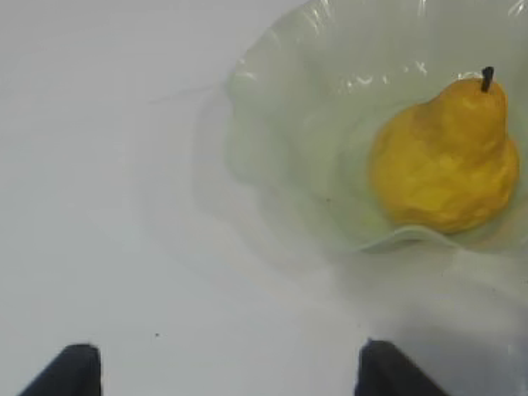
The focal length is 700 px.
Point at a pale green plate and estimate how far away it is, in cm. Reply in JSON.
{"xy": [375, 46], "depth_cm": 45.3}
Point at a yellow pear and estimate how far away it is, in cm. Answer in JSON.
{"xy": [444, 159], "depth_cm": 33.7}
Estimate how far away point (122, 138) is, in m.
0.48
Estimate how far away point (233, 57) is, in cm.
51.1
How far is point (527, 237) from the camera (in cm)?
33.5
